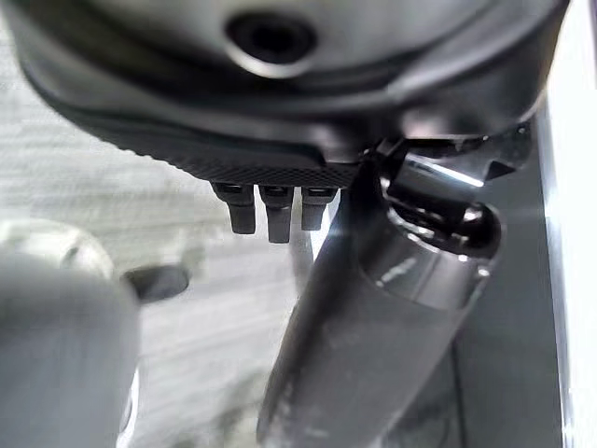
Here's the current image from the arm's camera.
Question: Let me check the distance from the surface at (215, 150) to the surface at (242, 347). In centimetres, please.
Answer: approx. 63.7cm

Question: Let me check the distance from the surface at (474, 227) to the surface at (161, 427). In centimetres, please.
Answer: approx. 71.2cm

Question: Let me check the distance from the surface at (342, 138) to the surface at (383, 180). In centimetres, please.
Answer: approx. 1.6cm

